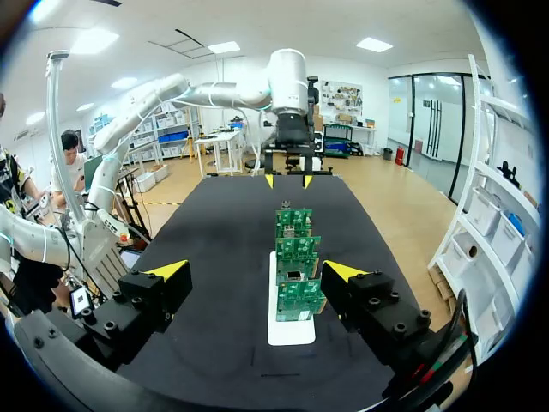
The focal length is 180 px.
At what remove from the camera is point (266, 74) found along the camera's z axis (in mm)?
422

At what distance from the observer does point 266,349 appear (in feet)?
0.716

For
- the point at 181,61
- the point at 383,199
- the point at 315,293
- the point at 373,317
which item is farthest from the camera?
the point at 181,61

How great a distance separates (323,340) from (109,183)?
0.865 m

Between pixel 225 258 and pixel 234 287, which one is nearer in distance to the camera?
pixel 234 287

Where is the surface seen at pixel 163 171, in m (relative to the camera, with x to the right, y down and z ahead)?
(-1.907, -0.547, 3.089)

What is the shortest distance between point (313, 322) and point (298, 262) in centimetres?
12.1

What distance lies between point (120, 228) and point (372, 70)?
5.622m

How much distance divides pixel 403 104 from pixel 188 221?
5.162 metres

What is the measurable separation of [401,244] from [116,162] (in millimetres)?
2187

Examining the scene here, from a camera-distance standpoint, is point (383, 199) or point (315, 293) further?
point (383, 199)

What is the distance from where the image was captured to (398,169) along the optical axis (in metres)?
3.097

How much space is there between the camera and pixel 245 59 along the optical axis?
3434mm

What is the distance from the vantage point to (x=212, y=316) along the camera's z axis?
0.907 ft

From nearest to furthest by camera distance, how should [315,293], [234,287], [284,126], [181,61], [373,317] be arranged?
1. [373,317]
2. [315,293]
3. [234,287]
4. [284,126]
5. [181,61]

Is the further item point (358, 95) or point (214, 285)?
point (358, 95)

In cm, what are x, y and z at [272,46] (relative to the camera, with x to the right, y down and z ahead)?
(21.6, -342.1, 297.4)

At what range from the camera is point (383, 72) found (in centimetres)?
315.9

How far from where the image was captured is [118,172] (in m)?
0.626

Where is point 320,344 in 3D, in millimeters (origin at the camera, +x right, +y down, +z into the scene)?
(95, 240, 217)

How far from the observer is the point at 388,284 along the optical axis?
0.191 ft

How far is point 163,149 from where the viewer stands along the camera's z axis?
425.7 cm

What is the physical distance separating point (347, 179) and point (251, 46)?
346.7 cm
